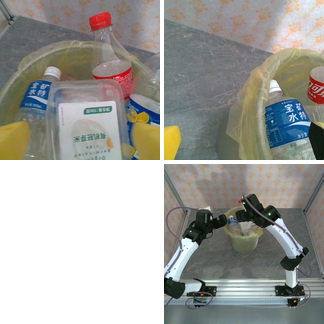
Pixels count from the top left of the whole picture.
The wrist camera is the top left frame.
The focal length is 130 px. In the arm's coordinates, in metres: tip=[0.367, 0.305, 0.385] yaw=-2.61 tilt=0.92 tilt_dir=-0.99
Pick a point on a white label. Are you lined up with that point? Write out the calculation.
White label: pixel (87, 123)
Spot straight below the gripper: (83, 132)
Gap right in the picture ~ 0.005 m
Gap up in the picture ~ 0.008 m
Picture right, in the arm's axes = (cos(yaw), sin(yaw)) = (cos(-2.61), sin(-2.61)) = (-0.862, -0.507)
Picture up, in the arm's axes = (-sin(yaw), cos(yaw)) = (0.507, -0.862)
Move = gap right * picture right + gap up * picture up = 0.005 * (-0.862, -0.507) + 0.008 * (0.507, -0.862) = (0.000, -0.009) m
Target = tip + move = (0.367, 0.305) + (0.000, -0.009) = (0.367, 0.296) m
Length of the move = sqrt(0.000**2 + (-0.009)**2) = 0.009 m
Lined up (within 0.02 m)? 0.009 < 0.02, so yes
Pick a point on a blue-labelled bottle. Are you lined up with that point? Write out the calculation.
Blue-labelled bottle: pixel (37, 95)
Spot straight below the gripper: (83, 132)
Gap right in the picture ~ -0.070 m
Gap up in the picture ~ 0.054 m
Picture right, in the arm's axes = (cos(yaw), sin(yaw)) = (cos(-2.61), sin(-2.61)) = (-0.862, -0.507)
Picture up, in the arm's axes = (-sin(yaw), cos(yaw)) = (0.507, -0.862)
Move = gap right * picture right + gap up * picture up = -0.070 * (-0.862, -0.507) + 0.054 * (0.507, -0.862) = (0.088, -0.011) m
Target = tip + move = (0.367, 0.305) + (0.088, -0.011) = (0.455, 0.294) m
Length of the move = sqrt(0.088**2 + (-0.011)**2) = 0.089 m
Lined up (within 0.02 m)? 0.089 >= 0.02, so no
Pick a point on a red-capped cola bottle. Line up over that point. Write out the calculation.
Red-capped cola bottle: pixel (112, 71)
Spot straight below the gripper: (83, 132)
Gap right in the picture ~ 0.040 m
Gap up in the picture ~ 0.081 m
Picture right, in the arm's axes = (cos(yaw), sin(yaw)) = (cos(-2.61), sin(-2.61)) = (-0.862, -0.507)
Picture up, in the arm's axes = (-sin(yaw), cos(yaw)) = (0.507, -0.862)
Move = gap right * picture right + gap up * picture up = 0.040 * (-0.862, -0.507) + 0.081 * (0.507, -0.862) = (0.007, -0.090) m
Target = tip + move = (0.367, 0.305) + (0.007, -0.090) = (0.374, 0.215) m
Length of the move = sqrt(0.007**2 + (-0.090)**2) = 0.090 m
Lined up already (within 0.02 m)? 0.090 >= 0.02, so no
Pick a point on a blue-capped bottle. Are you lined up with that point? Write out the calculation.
Blue-capped bottle: pixel (159, 90)
Spot straight below the gripper: (83, 132)
Gap right in the picture ~ 0.092 m
Gap up in the picture ~ 0.048 m
Picture right, in the arm's axes = (cos(yaw), sin(yaw)) = (cos(-2.61), sin(-2.61)) = (-0.862, -0.507)
Picture up, in the arm's axes = (-sin(yaw), cos(yaw)) = (0.507, -0.862)
Move = gap right * picture right + gap up * picture up = 0.092 * (-0.862, -0.507) + 0.048 * (0.507, -0.862) = (-0.055, -0.088) m
Target = tip + move = (0.367, 0.305) + (-0.055, -0.088) = (0.312, 0.217) m
Length of the move = sqrt((-0.055)**2 + (-0.088)**2) = 0.104 m
Lined up (within 0.02 m)? 0.104 >= 0.02, so no
